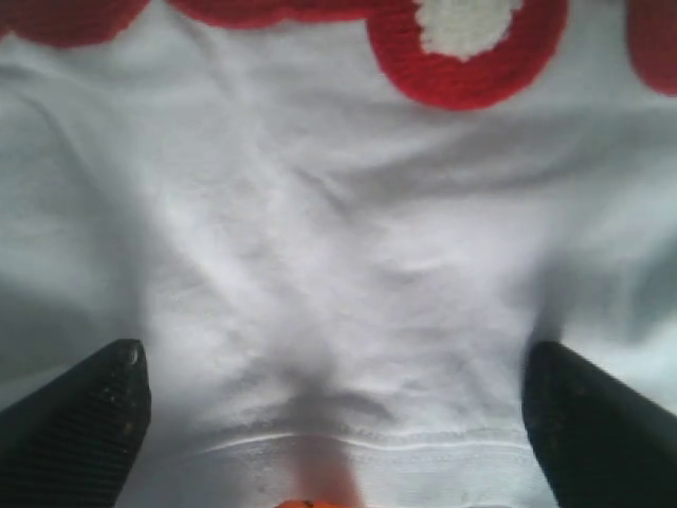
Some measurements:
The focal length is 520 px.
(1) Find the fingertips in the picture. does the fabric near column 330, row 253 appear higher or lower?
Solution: higher
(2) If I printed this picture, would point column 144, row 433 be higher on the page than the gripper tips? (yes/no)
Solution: no
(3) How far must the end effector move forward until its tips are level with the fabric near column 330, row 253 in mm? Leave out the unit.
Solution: 9
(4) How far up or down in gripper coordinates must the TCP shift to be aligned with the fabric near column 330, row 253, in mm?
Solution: 26 up
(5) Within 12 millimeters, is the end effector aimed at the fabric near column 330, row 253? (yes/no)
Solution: no
